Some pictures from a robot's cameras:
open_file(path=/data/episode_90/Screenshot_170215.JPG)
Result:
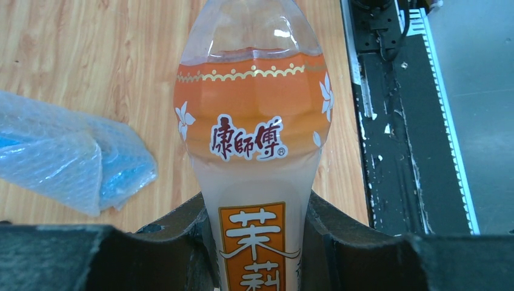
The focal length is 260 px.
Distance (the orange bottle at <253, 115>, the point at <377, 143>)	34.6 cm
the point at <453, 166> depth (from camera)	35.2 cm
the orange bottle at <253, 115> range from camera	6.9 cm
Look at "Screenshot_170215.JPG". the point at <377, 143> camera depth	37.2 cm
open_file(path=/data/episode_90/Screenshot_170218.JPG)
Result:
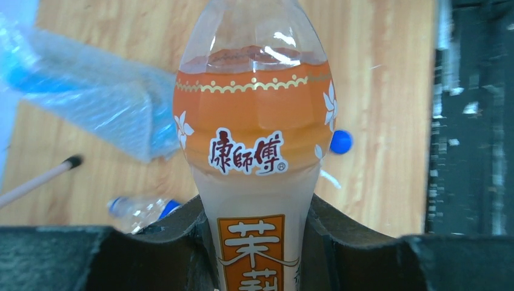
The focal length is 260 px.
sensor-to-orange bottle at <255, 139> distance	6.8 cm
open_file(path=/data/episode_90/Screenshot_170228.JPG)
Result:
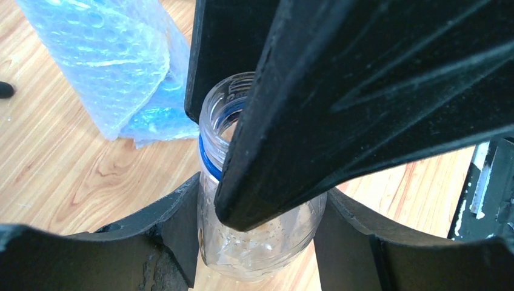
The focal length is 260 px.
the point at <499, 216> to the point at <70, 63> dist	44.2 cm
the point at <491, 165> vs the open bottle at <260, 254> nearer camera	the open bottle at <260, 254>
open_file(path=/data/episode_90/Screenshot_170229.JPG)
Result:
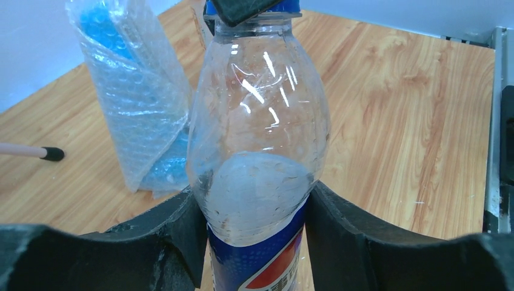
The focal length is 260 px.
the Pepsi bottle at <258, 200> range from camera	9.1 cm
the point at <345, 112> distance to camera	40.6 cm
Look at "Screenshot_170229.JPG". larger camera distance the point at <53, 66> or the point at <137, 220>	the point at <53, 66>
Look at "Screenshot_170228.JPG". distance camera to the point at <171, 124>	27.5 cm
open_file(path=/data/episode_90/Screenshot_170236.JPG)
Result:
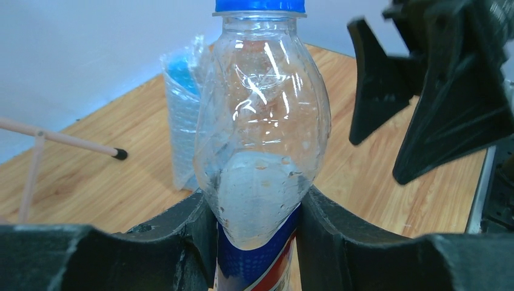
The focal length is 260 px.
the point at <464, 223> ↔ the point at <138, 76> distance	72.8 cm
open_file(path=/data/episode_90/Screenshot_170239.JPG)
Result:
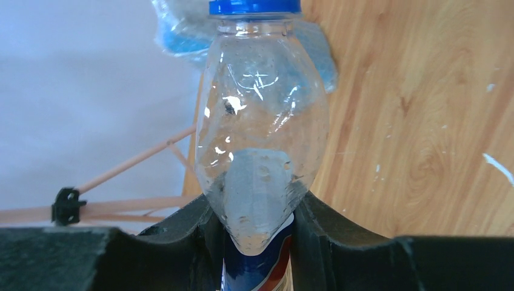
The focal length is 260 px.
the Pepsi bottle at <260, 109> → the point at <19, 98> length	61.1 cm
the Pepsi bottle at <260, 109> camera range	7.8 cm
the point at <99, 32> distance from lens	52.5 cm
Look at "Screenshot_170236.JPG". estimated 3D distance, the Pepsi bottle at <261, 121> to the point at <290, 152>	1.4 cm
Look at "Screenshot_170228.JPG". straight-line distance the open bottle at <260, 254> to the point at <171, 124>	19.1 cm
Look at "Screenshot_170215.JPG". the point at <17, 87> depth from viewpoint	44.8 cm
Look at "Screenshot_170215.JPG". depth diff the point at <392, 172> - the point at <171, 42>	-8.5 cm
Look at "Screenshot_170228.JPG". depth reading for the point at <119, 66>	19.7 cm
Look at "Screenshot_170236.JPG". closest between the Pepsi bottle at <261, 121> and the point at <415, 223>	the Pepsi bottle at <261, 121>
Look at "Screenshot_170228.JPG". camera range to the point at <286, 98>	4.1 cm
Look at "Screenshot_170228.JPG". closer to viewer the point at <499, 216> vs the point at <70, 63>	the point at <70, 63>
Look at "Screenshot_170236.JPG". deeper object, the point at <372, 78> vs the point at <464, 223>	the point at <464, 223>
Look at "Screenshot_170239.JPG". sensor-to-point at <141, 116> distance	61.9 cm
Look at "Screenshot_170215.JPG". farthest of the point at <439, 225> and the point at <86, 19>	the point at <86, 19>
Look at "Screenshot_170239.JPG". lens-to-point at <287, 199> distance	8.7 cm
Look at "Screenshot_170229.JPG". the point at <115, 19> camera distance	20.6 cm
